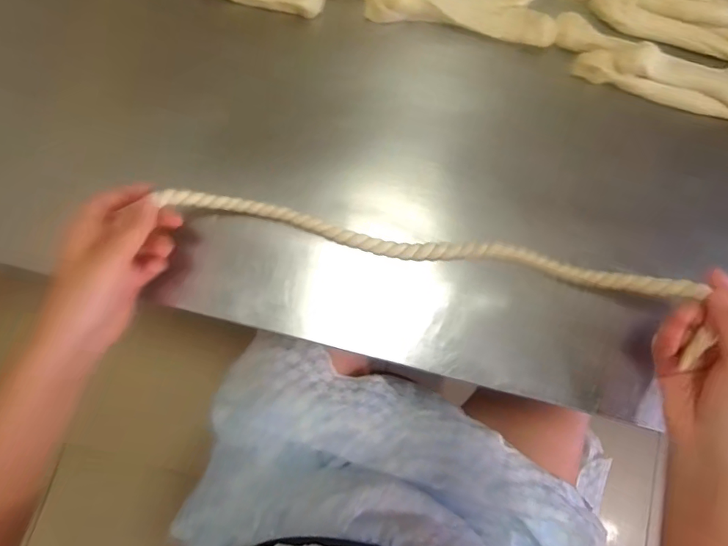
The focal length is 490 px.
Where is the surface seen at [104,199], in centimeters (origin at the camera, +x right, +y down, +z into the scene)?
(-20.6, -5.8, 39.7)

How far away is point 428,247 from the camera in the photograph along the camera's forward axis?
0.429 m

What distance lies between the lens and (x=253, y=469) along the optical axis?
20.81 inches

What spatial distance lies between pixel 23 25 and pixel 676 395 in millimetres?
1395

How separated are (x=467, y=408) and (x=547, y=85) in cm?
42.9

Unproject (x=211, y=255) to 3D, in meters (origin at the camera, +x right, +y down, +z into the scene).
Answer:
(-0.140, -0.016, 0.455)

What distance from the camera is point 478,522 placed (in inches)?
20.70

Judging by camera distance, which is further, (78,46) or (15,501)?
(78,46)

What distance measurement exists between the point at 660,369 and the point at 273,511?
375 millimetres

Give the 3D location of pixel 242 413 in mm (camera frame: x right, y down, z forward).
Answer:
(-132, 153, 536)

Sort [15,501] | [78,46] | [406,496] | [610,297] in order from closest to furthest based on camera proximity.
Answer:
[15,501]
[610,297]
[406,496]
[78,46]

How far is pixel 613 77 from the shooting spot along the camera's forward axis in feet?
1.532

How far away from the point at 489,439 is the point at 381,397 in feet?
0.428

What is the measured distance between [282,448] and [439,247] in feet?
0.920

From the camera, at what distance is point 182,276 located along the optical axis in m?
0.457

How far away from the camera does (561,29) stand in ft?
1.564

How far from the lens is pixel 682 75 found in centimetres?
45.7

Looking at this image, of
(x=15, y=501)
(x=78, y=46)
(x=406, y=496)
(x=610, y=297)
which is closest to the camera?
(x=15, y=501)

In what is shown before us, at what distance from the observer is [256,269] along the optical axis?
0.442m

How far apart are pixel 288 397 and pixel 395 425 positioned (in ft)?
0.412

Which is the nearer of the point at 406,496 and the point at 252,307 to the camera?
the point at 252,307

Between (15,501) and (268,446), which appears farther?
(268,446)

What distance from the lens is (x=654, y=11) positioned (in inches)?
19.35
